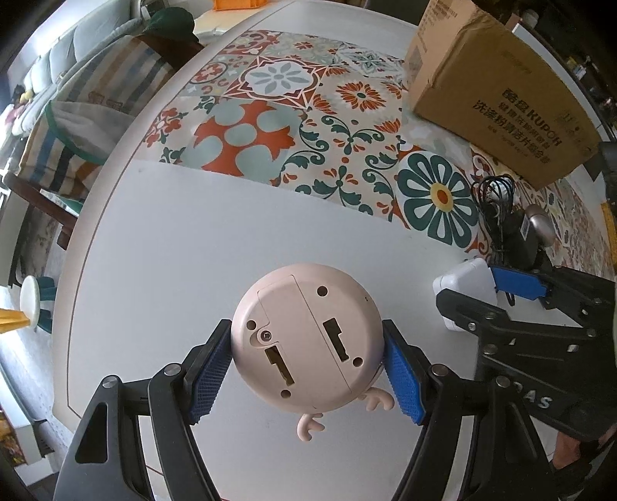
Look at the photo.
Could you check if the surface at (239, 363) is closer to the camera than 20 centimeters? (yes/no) yes
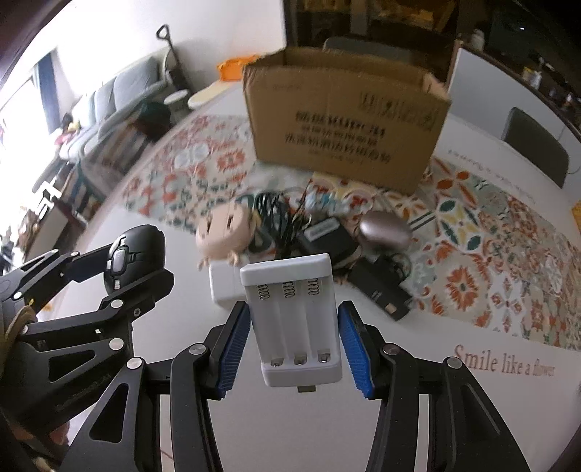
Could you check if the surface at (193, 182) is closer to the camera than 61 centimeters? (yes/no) yes
